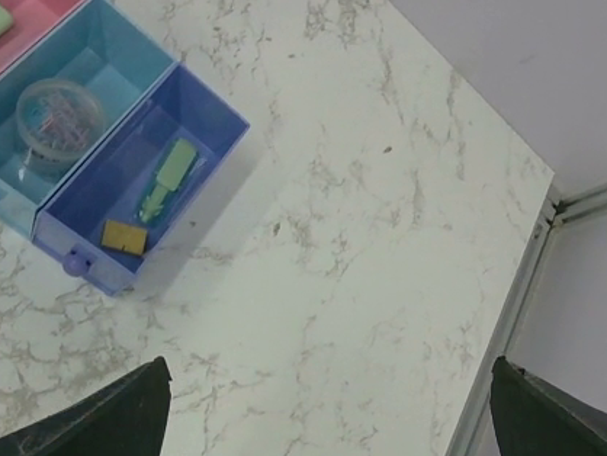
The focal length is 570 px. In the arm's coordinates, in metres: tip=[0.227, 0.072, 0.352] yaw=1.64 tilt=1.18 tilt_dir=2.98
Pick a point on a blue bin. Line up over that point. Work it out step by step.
Blue bin: at (108, 188)
Going straight down, the gripper lands at: (119, 418)
Gap right in the image ≈ -0.024 m
Gap up in the image ≈ 0.185 m
Image right, in the arm's axes = (cos(yaw), sin(yaw)) = (cos(1.64), sin(1.64)) = (-0.069, 0.998)
Image up, in the arm's axes = (-sin(yaw), cos(yaw)) = (-0.998, -0.069)
Move = gap right · image right + gap up · image up = -0.024 · (-0.069, 0.998) + 0.185 · (-0.998, -0.069) = (-0.183, -0.037) m
Target = tip + move = (0.227, 0.072) + (-0.183, -0.037) = (0.044, 0.035) m
Distance to move = √((-0.183)² + (-0.037)²) = 0.187 m
Lined up before moving (within 0.02 m)? 0.187 ≥ 0.02, so no
